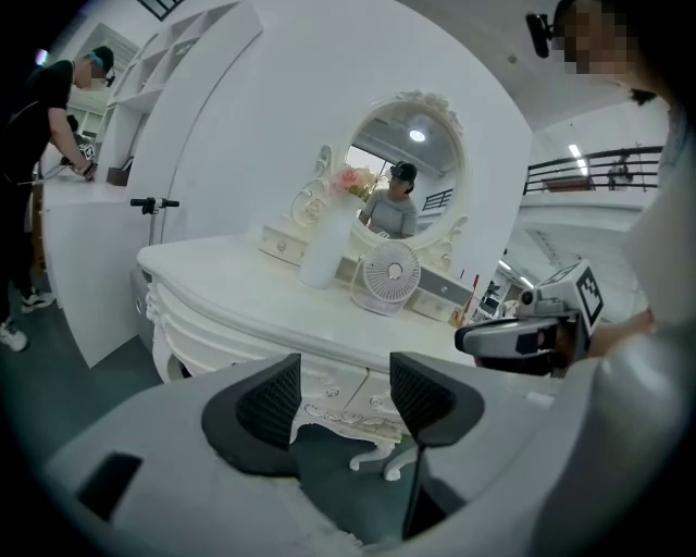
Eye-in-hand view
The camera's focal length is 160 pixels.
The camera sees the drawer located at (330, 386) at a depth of 24.5 cm.
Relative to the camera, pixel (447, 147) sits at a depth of 53.0 cm.
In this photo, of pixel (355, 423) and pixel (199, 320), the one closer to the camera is pixel (199, 320).
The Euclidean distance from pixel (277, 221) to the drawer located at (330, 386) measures 55.7 cm.
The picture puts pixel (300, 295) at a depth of 33.7 cm.
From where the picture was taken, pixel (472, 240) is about 61.4 cm away.
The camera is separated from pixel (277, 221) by 56.9 cm.
